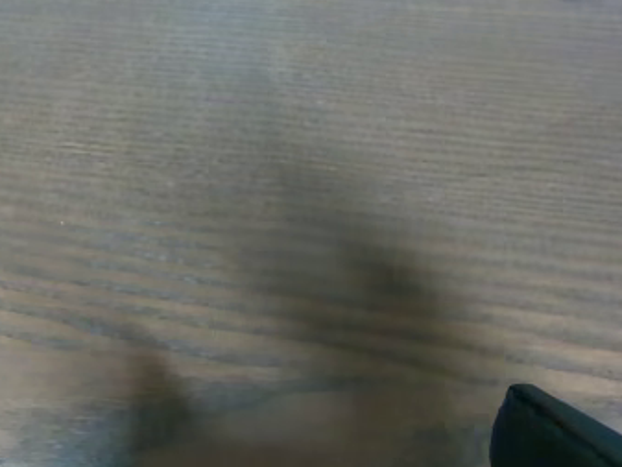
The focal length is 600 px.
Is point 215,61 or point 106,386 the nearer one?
point 106,386

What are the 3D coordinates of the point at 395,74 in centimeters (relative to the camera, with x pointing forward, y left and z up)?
(25.7, -3.4, 6.7)

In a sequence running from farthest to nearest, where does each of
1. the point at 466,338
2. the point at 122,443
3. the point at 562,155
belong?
the point at 562,155 > the point at 466,338 > the point at 122,443

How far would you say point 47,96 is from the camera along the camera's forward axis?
0.230 meters

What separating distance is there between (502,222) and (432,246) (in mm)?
29

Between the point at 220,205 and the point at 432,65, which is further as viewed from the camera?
the point at 432,65

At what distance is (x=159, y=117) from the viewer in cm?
23.2

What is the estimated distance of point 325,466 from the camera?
0.180 m

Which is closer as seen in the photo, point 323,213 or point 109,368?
point 109,368

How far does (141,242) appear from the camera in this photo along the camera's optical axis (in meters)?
0.205

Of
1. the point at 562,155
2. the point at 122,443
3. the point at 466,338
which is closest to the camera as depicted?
the point at 122,443

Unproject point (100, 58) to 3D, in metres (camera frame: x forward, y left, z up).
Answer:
(0.243, 0.090, 0.075)

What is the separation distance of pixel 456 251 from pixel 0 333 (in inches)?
6.16

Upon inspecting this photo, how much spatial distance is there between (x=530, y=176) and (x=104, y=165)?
0.161m

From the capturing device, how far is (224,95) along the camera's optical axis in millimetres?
241

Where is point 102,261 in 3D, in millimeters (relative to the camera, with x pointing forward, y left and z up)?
(200, 72, -10)

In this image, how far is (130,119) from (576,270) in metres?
0.172

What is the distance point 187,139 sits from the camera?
0.749 feet

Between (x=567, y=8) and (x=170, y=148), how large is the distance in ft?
0.636

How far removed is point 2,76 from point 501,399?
222 millimetres

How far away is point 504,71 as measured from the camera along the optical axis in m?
0.265

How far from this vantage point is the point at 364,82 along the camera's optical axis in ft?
0.830

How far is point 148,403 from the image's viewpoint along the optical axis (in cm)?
18.1
